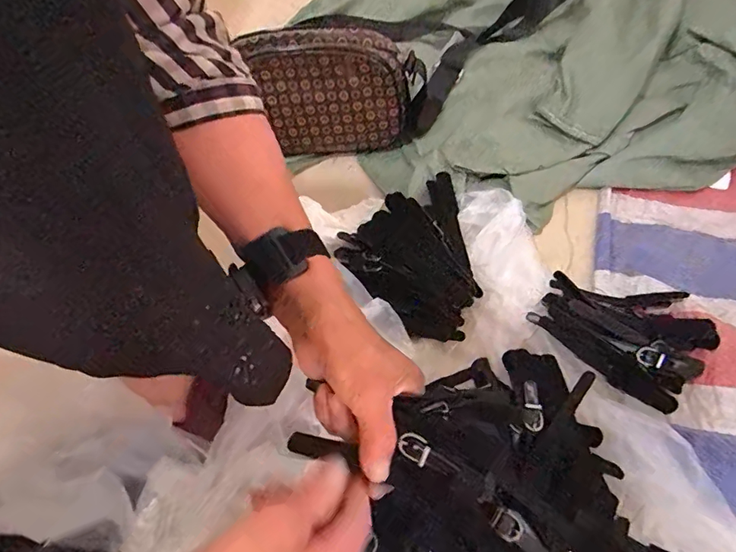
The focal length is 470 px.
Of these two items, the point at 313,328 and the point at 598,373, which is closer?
the point at 313,328

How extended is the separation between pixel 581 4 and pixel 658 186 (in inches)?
13.02

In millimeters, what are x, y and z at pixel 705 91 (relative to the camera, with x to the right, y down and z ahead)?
(412, -225, 555)

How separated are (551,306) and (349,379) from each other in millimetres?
249

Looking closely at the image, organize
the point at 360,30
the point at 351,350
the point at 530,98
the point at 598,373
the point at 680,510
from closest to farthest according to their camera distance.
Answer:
the point at 351,350, the point at 680,510, the point at 598,373, the point at 360,30, the point at 530,98

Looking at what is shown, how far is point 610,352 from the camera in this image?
1.371 ft

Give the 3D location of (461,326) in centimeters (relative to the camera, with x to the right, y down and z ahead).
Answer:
(9.5, 5.1, 47.1)

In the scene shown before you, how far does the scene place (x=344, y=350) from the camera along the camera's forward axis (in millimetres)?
292

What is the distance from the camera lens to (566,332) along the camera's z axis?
17.13 inches

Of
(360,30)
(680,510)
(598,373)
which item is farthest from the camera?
(360,30)

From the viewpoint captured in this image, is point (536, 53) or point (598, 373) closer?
point (598, 373)

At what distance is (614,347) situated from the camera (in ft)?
1.372

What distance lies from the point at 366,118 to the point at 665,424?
1.474 ft

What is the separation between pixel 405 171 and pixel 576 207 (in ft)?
0.696

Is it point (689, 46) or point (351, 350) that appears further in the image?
point (689, 46)

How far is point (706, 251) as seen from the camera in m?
0.492

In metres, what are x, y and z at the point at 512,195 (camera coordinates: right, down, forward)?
(0.161, -0.089, 0.516)

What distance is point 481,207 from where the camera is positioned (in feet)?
1.731

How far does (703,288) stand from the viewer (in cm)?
47.3

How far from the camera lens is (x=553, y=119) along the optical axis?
0.566m

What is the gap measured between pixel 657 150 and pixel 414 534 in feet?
1.628

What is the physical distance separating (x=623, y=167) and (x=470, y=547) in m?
0.448

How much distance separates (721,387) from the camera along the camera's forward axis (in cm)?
40.0
